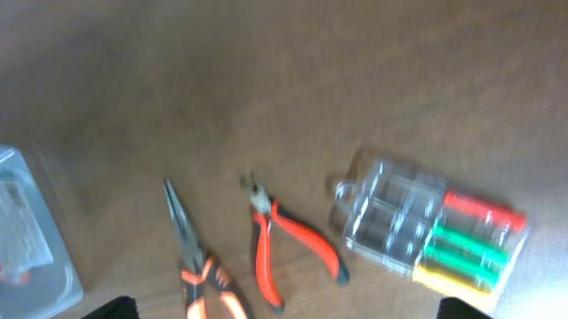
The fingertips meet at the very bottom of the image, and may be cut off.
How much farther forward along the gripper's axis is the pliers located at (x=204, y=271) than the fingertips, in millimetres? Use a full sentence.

Projected onto the approach axis, the distance from the fingertips to the pliers located at (x=204, y=271) comes to 159 mm.

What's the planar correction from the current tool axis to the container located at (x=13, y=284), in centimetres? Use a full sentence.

The alignment correction needed for the container located at (x=13, y=284) in the end effector's frame is 21.1 cm to the left and 10.7 cm down.

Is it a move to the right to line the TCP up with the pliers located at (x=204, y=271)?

No.

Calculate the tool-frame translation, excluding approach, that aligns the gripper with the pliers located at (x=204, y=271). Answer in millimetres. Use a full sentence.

In the end effector's frame, pointing the fingers straight at the pliers located at (x=204, y=271) calls for a shift of 68 mm to the left and 110 mm down.

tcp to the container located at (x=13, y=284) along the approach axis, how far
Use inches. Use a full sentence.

Projected onto the approach axis, the distance from the fingertips to the container located at (x=13, y=284) comes to 5.4 in.

